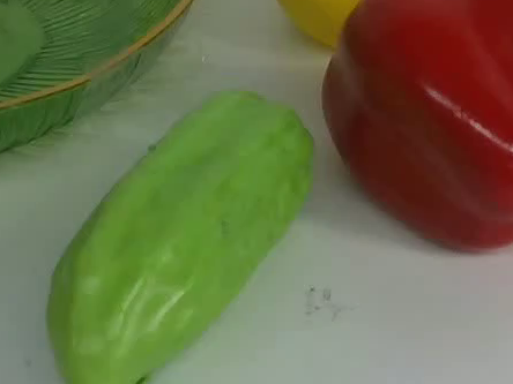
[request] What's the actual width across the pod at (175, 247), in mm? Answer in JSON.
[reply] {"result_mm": 45}
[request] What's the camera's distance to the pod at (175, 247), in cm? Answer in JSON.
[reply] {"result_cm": 27.6}
